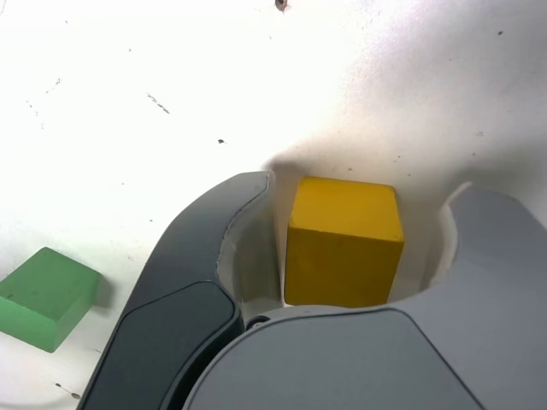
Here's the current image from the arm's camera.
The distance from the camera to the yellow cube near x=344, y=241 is 115mm.
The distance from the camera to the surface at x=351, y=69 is 124mm.
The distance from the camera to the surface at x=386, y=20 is 114mm.
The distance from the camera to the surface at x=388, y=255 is 114mm.
